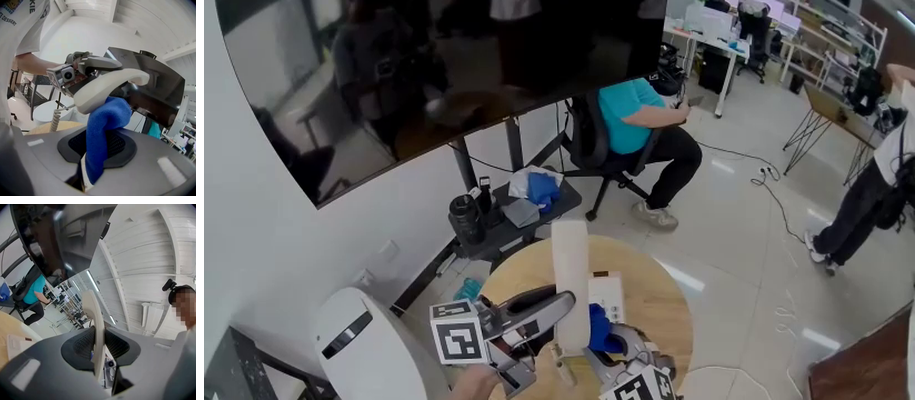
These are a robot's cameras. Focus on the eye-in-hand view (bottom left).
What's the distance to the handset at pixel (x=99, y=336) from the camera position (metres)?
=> 0.099
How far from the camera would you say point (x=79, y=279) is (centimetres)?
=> 419.8
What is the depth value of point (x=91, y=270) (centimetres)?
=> 292.5
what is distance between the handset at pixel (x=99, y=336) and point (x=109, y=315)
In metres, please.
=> 4.738
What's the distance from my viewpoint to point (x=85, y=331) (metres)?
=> 0.089
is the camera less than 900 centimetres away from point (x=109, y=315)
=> yes
